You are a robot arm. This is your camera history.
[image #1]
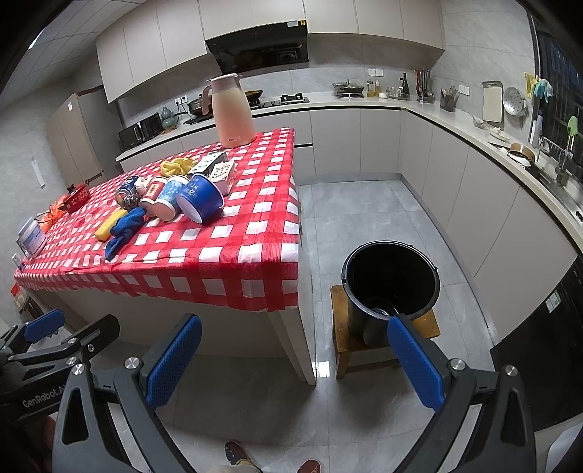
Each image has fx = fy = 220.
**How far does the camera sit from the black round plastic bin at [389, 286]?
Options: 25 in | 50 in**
25 in

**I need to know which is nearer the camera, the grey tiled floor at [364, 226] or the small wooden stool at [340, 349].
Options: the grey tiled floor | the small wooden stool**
the small wooden stool

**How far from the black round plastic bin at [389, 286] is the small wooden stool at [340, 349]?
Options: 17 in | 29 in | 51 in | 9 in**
9 in

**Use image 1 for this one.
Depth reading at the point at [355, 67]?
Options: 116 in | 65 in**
65 in

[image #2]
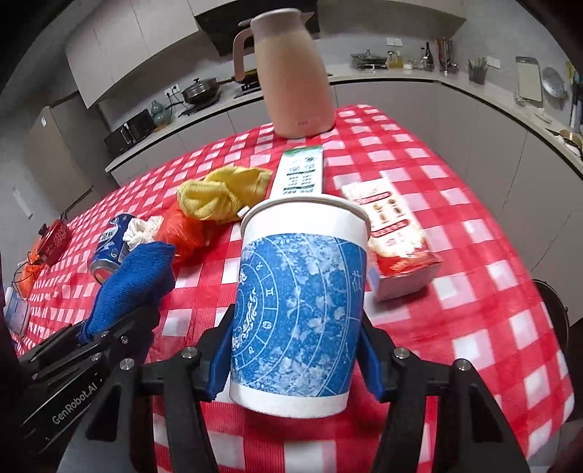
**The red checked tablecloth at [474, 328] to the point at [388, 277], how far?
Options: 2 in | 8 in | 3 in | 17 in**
3 in

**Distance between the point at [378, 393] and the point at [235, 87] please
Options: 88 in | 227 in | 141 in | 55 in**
88 in

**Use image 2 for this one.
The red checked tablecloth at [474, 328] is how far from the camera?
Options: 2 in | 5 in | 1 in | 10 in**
5 in

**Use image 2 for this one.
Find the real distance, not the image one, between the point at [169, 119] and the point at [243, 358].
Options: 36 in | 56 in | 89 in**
89 in

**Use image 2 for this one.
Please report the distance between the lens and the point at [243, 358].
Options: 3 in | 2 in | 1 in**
3 in

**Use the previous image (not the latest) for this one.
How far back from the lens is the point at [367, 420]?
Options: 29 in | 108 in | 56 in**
29 in

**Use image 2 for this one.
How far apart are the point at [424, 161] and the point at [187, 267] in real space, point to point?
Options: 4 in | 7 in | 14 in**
14 in

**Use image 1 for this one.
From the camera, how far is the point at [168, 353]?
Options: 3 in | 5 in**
3 in

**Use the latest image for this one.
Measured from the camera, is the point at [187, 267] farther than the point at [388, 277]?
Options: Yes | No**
Yes

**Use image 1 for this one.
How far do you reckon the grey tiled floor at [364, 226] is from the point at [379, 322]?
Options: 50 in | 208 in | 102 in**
50 in

